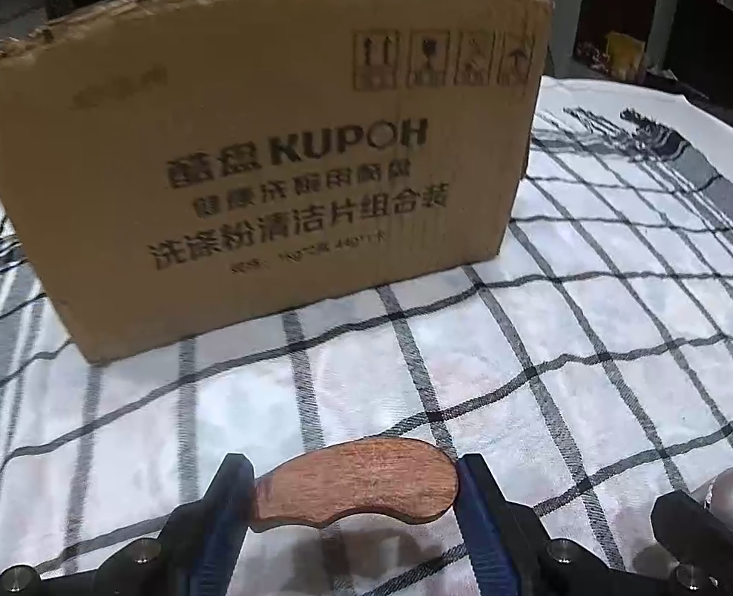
lens-to-spot at (279, 351) distance	8.1 in
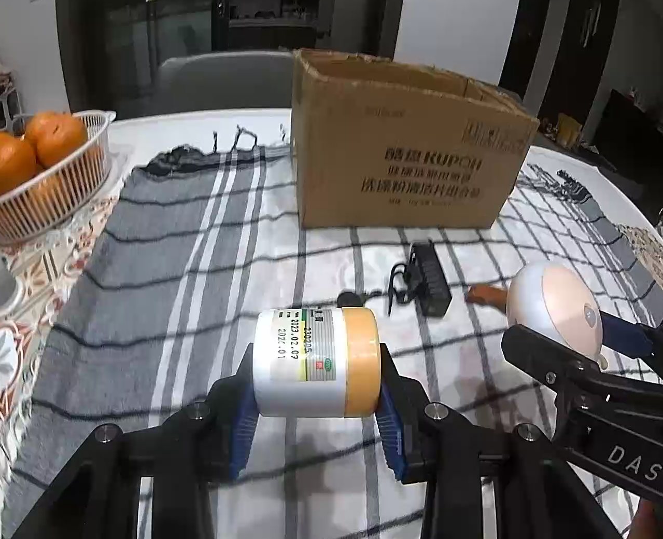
lens-to-spot at (563, 147) distance	78.8 in
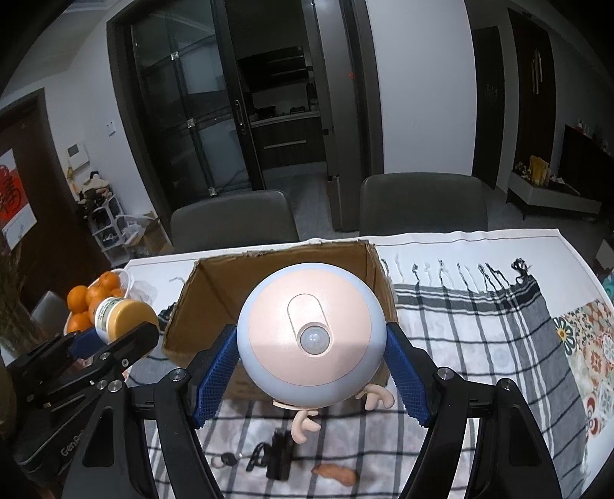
lens-to-spot at (453, 183) distance	20.3 in
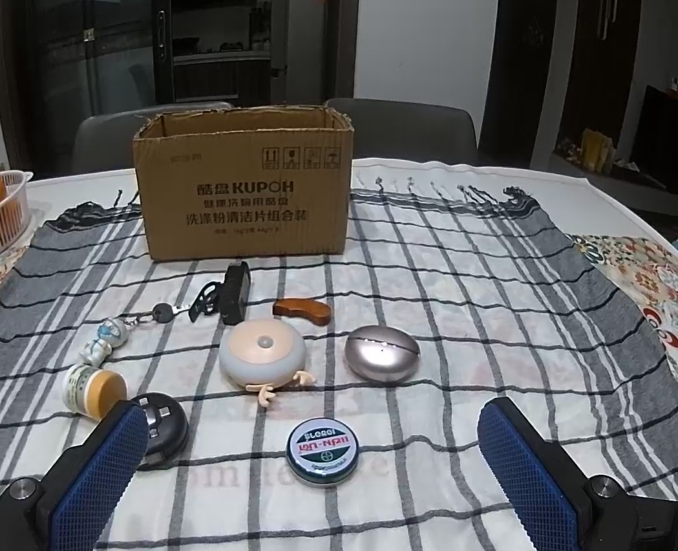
lens-to-spot at (220, 515) distance	8.4 in
